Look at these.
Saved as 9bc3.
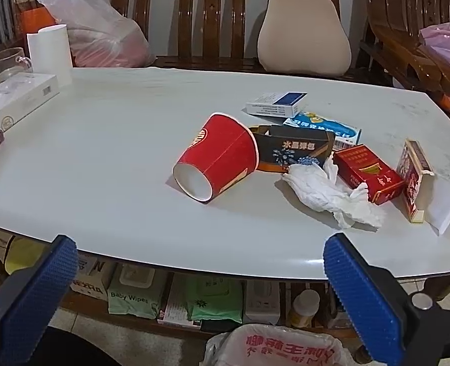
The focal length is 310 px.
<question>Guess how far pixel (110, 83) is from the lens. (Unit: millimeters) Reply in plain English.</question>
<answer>Depth: 584 mm.</answer>
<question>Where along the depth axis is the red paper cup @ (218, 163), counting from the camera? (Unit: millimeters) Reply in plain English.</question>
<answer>318 mm or so.</answer>
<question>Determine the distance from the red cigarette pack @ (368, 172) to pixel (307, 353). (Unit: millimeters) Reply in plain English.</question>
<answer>379 mm</answer>
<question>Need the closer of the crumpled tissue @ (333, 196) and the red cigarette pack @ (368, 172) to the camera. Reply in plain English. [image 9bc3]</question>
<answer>Should be the crumpled tissue.</answer>
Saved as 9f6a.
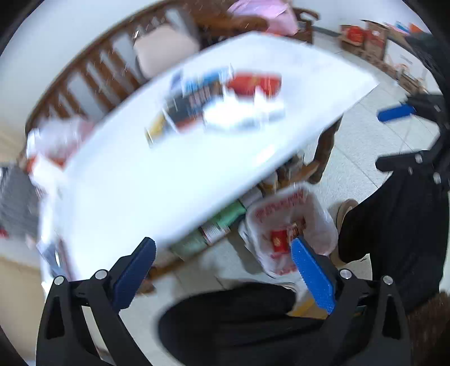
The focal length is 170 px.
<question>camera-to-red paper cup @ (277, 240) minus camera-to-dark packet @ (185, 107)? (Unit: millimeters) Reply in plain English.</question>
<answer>339 mm farther.</answer>
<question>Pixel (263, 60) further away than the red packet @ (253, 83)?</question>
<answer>Yes.</answer>
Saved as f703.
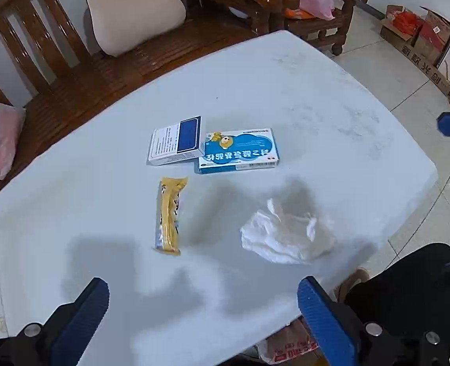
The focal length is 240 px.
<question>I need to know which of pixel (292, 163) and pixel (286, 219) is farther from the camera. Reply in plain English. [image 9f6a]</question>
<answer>It would be pixel (286, 219).</answer>
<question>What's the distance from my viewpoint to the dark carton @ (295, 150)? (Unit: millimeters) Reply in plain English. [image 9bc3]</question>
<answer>Looks like 360 mm.</answer>
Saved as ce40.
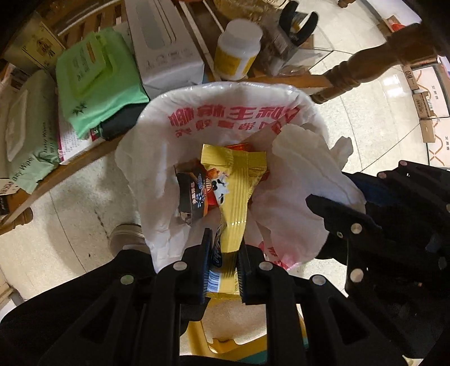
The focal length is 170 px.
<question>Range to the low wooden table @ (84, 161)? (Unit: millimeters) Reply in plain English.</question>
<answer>Somewhere near 193 mm.</answer>
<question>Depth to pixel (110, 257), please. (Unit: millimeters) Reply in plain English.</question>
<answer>Approximately 374 mm.</answer>
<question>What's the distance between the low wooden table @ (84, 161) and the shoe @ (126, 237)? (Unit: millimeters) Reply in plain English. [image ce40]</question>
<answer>About 198 mm.</answer>
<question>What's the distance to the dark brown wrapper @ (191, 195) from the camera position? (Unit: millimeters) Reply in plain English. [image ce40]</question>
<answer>The camera is 293 mm from the dark brown wrapper @ (191, 195).</answer>
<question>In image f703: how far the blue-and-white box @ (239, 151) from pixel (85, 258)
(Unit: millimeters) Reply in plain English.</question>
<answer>My estimate is 278 mm.</answer>
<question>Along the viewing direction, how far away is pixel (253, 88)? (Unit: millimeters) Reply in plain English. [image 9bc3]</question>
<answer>I'd estimate 578 mm.</answer>
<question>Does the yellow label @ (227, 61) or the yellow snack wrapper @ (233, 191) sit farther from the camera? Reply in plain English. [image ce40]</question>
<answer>The yellow label is the farther one.</answer>
